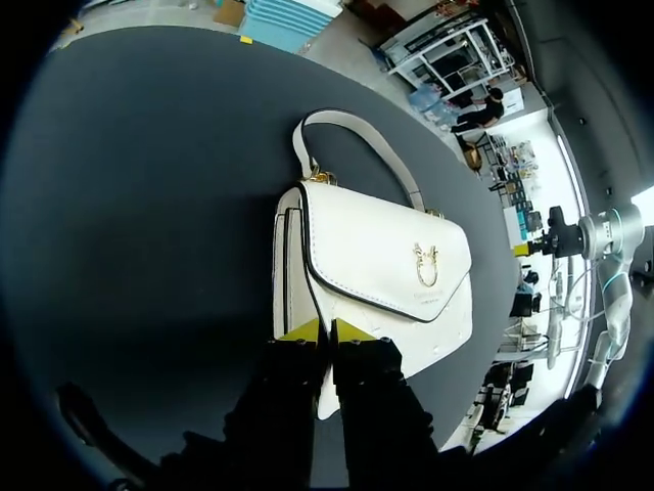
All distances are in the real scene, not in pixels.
As the crow flies, the point at (x=307, y=172) to the point at (x=252, y=364) is 14.3 cm.
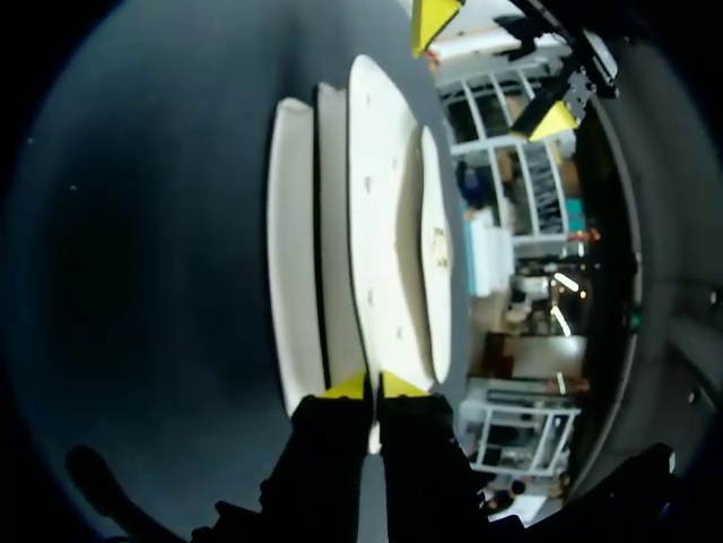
As the crow flies, the point at (x=514, y=439) to the point at (x=394, y=333) is 384.8 cm.
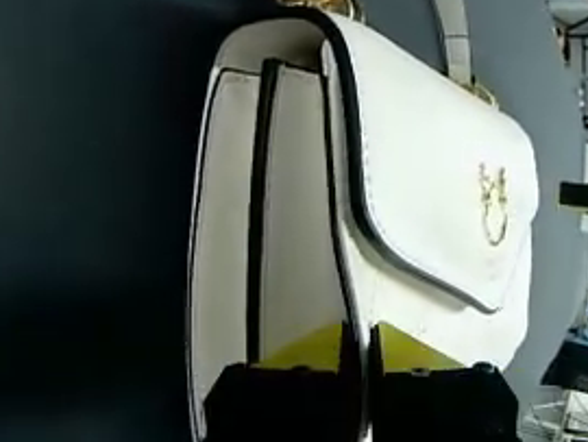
As the crow flies, the point at (x=436, y=144) to the point at (x=46, y=397) is 12.6 cm.
